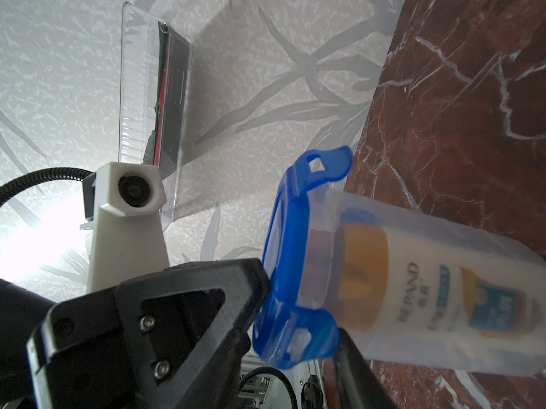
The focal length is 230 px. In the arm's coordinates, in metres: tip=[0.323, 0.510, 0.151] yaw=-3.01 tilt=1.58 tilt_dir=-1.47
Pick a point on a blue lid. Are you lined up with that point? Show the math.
Blue lid: at (293, 333)
Where the gripper would land, going straight down: (286, 336)
Gap right in the picture ≈ 0.009 m
Gap up in the picture ≈ -0.005 m
Picture right, in the arm's axes = (cos(yaw), sin(yaw)) = (cos(-3.01), sin(-3.01)) = (-0.991, -0.131)
Picture up, in the arm's axes = (-sin(yaw), cos(yaw)) = (0.131, -0.991)
Move = gap right × picture right + gap up × picture up = 0.009 × (-0.991, -0.131) + (-0.005) × (0.131, -0.991) = (-0.010, 0.004) m
Target = tip + move = (0.323, 0.510) + (-0.010, 0.004) = (0.313, 0.514) m
Distance to move = √((-0.010)² + 0.004²) = 0.011 m
Lined up (within 0.02 m)? 0.011 < 0.02, so yes
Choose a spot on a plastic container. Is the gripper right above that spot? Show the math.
Plastic container: at (437, 291)
Where the gripper would land, going straight down: (286, 336)
Gap right in the picture ≈ 0.030 m
Gap up in the picture ≈ 0.008 m
Picture right, in the arm's axes = (cos(yaw), sin(yaw)) = (cos(-3.01), sin(-3.01)) = (-0.991, -0.131)
Picture up, in the arm's axes = (-sin(yaw), cos(yaw)) = (0.131, -0.991)
Move = gap right × picture right + gap up × picture up = 0.030 × (-0.991, -0.131) + 0.008 × (0.131, -0.991) = (-0.029, -0.012) m
Target = tip + move = (0.323, 0.510) + (-0.029, -0.012) = (0.294, 0.498) m
Distance to move = √((-0.029)² + (-0.012)²) = 0.031 m
Lined up (within 0.02 m)? 0.031 ≥ 0.02, so no
